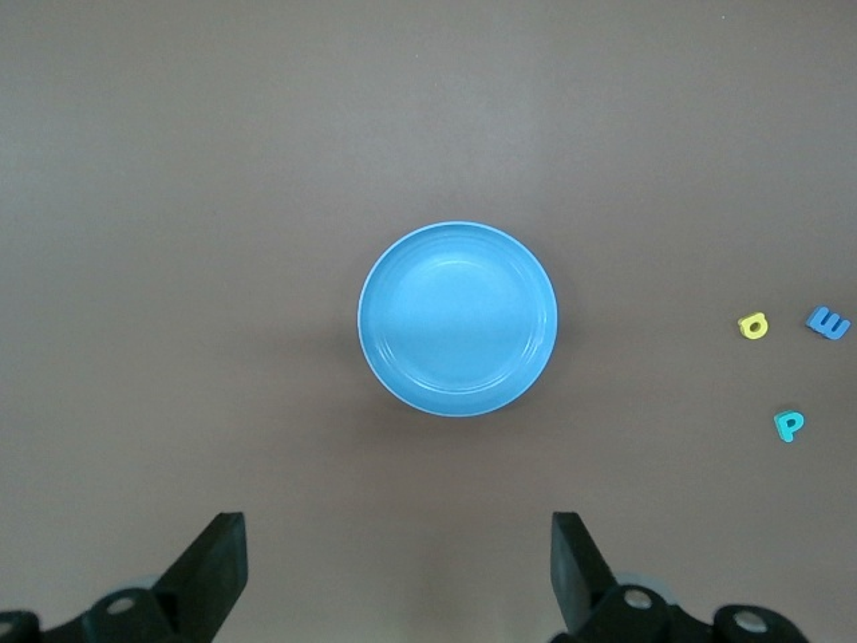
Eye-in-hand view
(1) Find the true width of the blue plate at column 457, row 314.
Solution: approx. 19.6 cm
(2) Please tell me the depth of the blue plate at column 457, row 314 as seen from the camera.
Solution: approx. 53.0 cm
